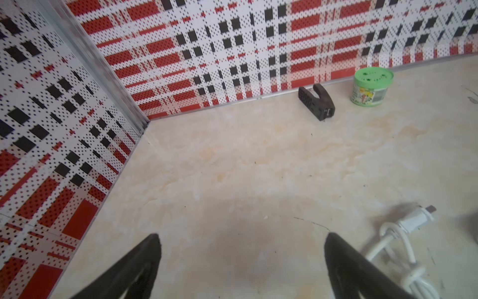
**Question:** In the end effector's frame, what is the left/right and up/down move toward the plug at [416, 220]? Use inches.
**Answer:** To center the plug at [416, 220] on the tool axis, the gripper moves 8.3in right and 3.0in down.

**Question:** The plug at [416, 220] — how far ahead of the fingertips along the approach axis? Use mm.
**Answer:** In the gripper's forward direction, the gap from the tips to the plug at [416, 220] measures 80mm.

